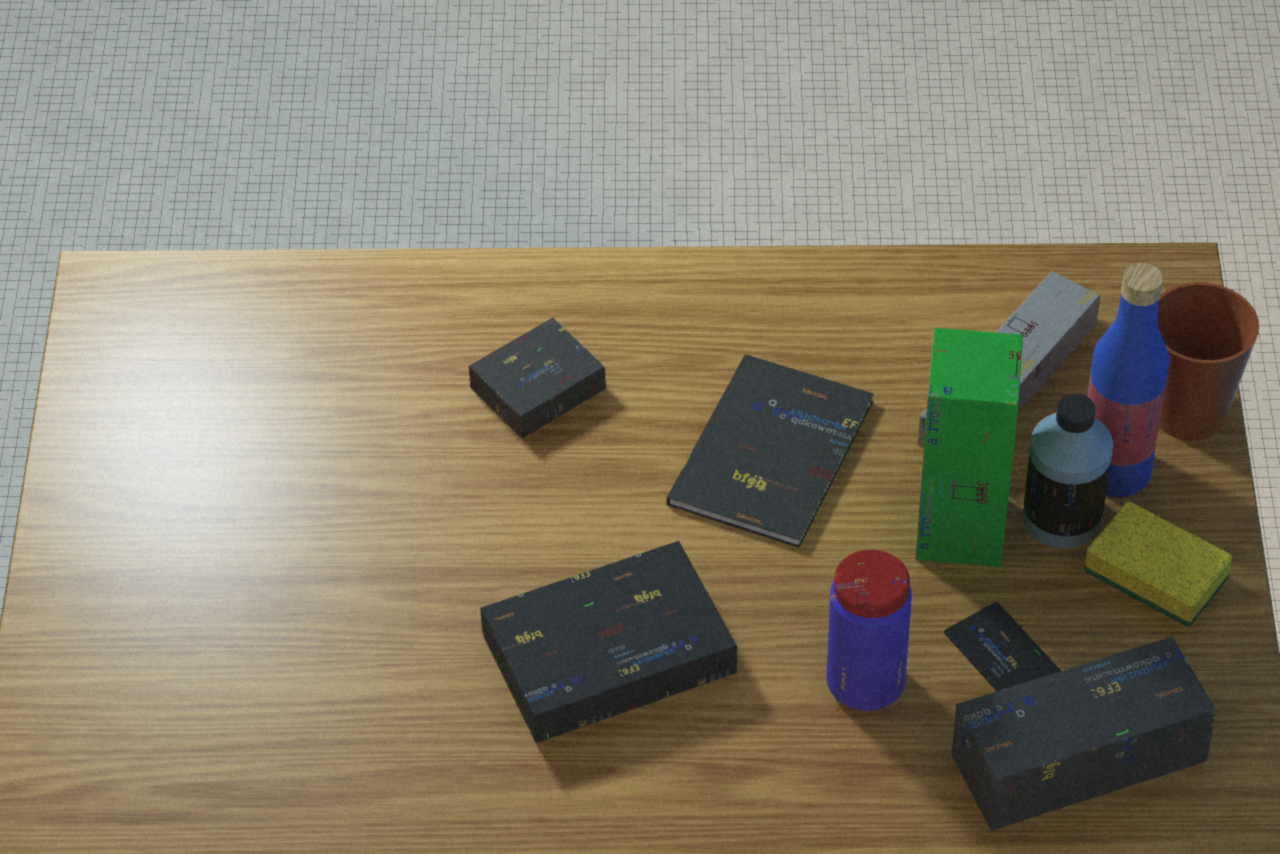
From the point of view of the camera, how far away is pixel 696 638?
2588 millimetres

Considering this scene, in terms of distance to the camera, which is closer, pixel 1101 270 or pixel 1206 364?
pixel 1206 364

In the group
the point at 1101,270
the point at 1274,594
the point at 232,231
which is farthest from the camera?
the point at 232,231

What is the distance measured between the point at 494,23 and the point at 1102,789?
205.4cm

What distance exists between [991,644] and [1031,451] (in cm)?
15.6

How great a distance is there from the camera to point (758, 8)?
4.348 m

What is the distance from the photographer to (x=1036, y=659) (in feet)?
8.576

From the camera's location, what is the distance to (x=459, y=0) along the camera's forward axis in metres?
4.366

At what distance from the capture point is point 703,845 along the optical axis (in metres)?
2.506

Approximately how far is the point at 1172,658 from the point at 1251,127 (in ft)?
5.866

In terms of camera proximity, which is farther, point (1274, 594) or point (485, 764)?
point (1274, 594)

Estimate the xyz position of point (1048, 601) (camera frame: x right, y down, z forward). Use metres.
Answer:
(0.326, 0.139, 2.652)

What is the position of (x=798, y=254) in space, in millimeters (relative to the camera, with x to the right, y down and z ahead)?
(138, -151, 2905)

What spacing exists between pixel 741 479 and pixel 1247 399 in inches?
52.32

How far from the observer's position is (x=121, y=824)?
2526 millimetres

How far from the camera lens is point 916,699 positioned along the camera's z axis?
8.502ft

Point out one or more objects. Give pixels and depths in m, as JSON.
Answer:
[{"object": "bottle", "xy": [1131, 380], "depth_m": 2.614}, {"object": "book", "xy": [770, 450], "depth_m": 2.746}]

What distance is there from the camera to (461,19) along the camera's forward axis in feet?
14.247
